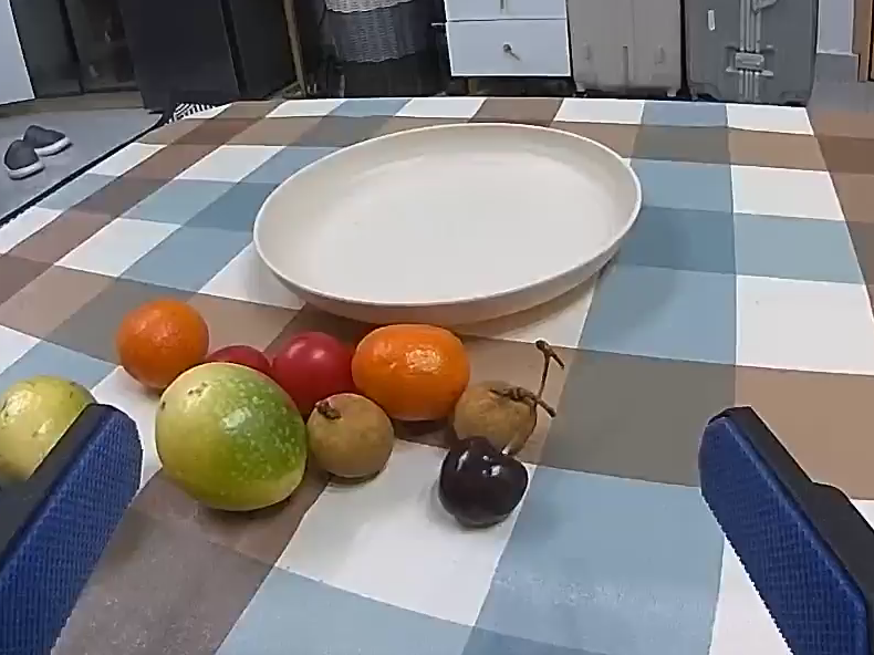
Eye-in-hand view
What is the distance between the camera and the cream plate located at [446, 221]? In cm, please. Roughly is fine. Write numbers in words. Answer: Thirty-seven centimetres.
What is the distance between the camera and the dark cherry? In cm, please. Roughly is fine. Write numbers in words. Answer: Nineteen centimetres.
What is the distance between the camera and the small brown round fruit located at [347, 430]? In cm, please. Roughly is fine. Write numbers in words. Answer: Twenty-one centimetres.
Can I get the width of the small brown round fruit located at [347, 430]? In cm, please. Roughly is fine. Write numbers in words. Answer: Three centimetres.
